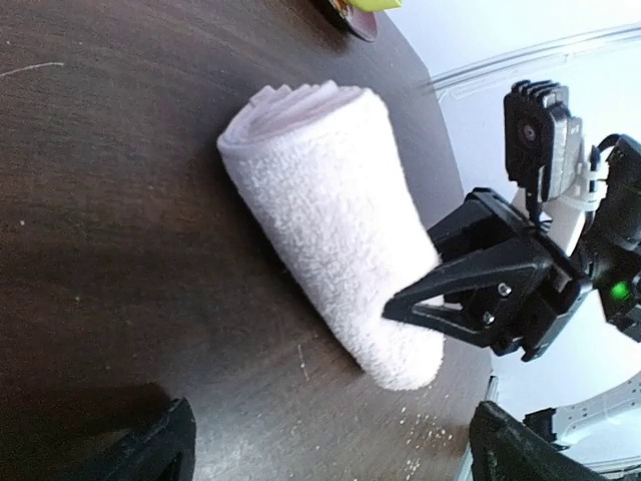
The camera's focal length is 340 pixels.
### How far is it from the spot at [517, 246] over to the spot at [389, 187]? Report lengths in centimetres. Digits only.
7.9

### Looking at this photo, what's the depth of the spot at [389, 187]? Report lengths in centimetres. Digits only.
12.3

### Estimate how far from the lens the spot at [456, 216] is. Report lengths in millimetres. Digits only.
179

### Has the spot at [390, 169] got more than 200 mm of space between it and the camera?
No.

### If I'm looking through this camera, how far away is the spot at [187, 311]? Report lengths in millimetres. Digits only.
107

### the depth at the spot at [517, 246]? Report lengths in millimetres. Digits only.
150

